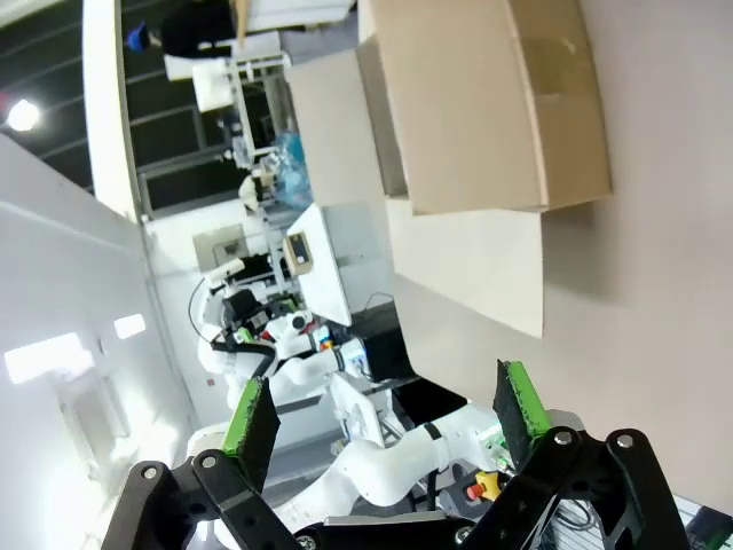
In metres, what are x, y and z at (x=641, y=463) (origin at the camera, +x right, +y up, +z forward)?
(0.068, -0.042, 0.078)

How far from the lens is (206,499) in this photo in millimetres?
94

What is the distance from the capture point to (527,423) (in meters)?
0.108

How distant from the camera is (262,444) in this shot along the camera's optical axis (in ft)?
0.409

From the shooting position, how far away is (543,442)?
0.093 m

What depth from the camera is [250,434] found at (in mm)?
115

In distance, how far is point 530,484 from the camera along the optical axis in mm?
80

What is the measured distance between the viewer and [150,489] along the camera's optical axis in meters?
0.084

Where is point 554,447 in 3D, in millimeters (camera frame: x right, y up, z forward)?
(49, -40, 91)

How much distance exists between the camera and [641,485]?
7.2 centimetres

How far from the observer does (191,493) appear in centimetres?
9.3

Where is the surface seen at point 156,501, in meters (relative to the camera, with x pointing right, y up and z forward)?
(-0.049, -0.052, 0.084)
